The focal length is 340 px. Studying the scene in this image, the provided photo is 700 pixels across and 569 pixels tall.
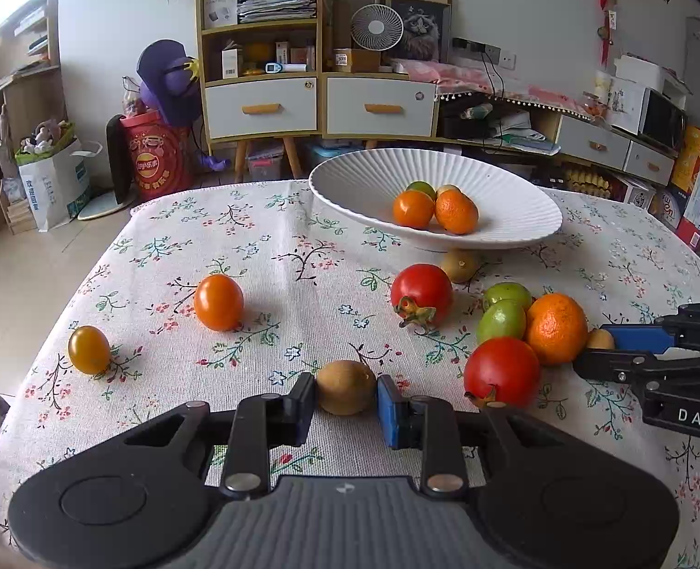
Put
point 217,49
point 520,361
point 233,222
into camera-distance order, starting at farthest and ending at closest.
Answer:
point 217,49 > point 233,222 > point 520,361

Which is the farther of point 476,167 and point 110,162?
point 110,162

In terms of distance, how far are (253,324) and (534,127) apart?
1.371 metres

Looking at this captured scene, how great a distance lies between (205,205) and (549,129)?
50.66 inches

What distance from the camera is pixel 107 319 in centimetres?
18.7

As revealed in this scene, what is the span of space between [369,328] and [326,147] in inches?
40.84

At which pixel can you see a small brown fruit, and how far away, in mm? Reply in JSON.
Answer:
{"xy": [346, 387], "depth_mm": 131}

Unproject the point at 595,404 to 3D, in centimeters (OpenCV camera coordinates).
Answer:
(13.5, 6.3, 14.4)

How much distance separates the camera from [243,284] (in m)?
0.217

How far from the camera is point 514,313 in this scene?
16.1cm

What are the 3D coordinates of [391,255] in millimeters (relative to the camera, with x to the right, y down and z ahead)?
(30, -21, 243)

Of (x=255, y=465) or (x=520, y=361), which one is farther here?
(x=520, y=361)

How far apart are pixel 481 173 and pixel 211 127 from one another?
3.023 ft

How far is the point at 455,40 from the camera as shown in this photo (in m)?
1.038

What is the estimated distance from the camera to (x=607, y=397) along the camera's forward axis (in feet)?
0.477

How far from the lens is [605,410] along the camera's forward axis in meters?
0.140

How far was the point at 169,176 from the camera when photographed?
3.444ft

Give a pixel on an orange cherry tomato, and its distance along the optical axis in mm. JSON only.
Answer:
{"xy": [218, 302], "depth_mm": 175}

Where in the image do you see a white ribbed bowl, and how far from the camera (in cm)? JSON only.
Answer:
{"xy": [516, 205], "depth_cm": 26.7}

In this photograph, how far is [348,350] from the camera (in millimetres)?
177
